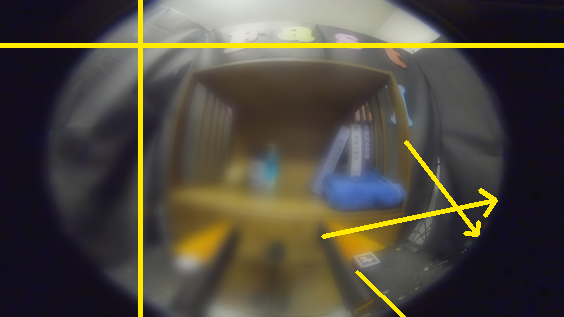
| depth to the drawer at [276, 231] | 26 centimetres |
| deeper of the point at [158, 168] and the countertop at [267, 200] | the point at [158, 168] |
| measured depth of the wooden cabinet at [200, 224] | 27 centimetres |
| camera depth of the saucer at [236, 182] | 55 centimetres |
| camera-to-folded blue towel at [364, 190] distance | 27 centimetres |
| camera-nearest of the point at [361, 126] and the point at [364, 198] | the point at [364, 198] |
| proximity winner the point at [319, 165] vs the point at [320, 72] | the point at [320, 72] |
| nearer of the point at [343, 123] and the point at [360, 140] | the point at [360, 140] |
